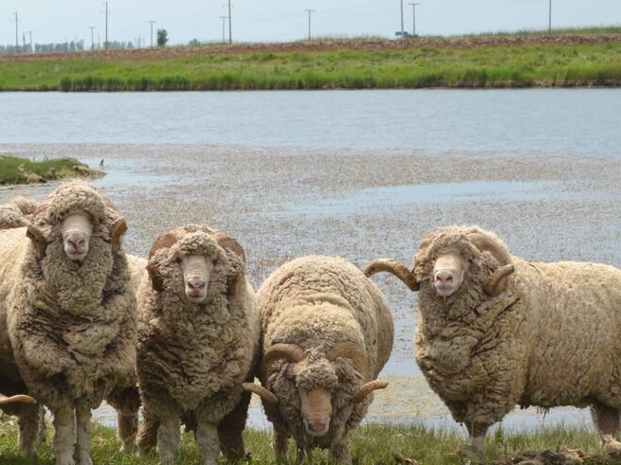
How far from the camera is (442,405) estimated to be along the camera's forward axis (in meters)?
14.0

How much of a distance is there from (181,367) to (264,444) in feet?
7.39

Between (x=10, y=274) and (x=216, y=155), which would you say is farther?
(x=216, y=155)

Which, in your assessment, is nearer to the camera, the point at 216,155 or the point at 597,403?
the point at 597,403

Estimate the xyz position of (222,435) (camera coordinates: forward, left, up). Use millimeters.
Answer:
(11247, 749, -1728)

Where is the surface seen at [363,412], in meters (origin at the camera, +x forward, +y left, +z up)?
(10.64, -0.43, -1.44)

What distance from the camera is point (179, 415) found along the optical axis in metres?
10.7

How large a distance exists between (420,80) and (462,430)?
62.1 metres

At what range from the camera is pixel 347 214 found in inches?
1011

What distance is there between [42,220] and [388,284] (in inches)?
367

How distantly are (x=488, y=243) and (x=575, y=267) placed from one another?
37.8 inches

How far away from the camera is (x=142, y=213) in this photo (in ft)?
83.1

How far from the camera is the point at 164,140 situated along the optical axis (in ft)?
158

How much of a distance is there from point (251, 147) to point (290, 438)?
33030 mm

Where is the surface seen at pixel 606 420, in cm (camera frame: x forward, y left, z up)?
(1186, -261, -166)

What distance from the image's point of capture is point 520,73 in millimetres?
71119

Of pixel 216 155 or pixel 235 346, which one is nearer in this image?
pixel 235 346

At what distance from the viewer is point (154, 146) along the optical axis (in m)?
45.1

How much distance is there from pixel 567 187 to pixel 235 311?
2065 centimetres

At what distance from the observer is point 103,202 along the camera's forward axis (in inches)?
399

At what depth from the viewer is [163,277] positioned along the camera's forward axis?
34.1 ft
